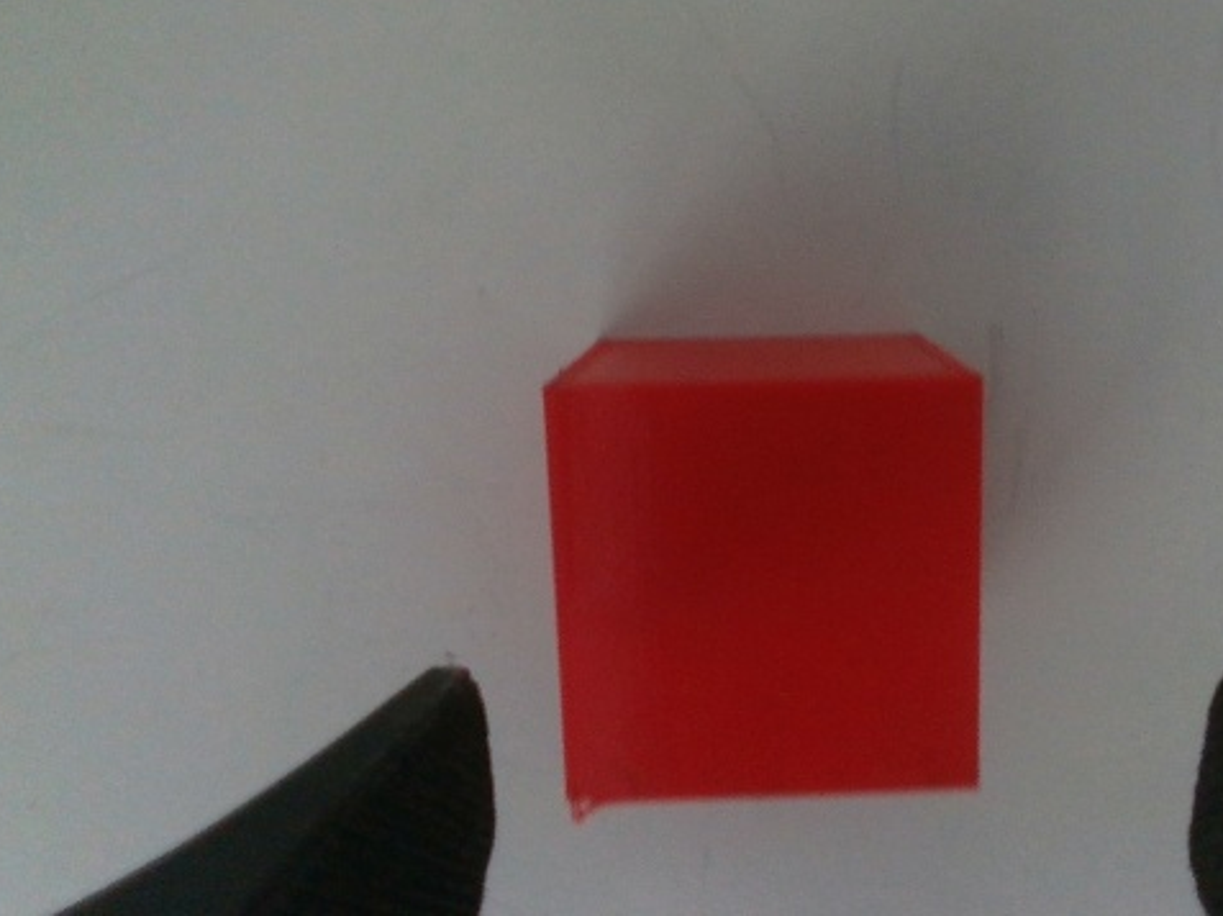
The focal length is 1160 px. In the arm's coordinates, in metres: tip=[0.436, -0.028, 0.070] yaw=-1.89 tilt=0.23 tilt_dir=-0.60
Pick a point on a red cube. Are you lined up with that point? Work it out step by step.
Red cube: pixel (767, 581)
Where the gripper would land: (822, 731)
Offset right in the picture ≈ -0.006 m
Offset up in the picture ≈ 0.018 m
Picture right, in the arm's axes = (cos(yaw), sin(yaw)) = (cos(-1.89), sin(-1.89)) = (-0.314, -0.949)
Picture up, in the arm's axes = (-sin(yaw), cos(yaw)) = (0.949, -0.314)
Move = offset right × picture right + offset up × picture up = -0.006 × (-0.314, -0.949) + 0.018 × (0.949, -0.314) = (0.019, 0.000) m
Goal = tip + move = (0.436, -0.028) + (0.019, 0.000) = (0.455, -0.028) m
Distance to move = √(0.019² + 0.000²) = 0.019 m
Lined up (within 0.02 m)? 0.019 < 0.02, so yes
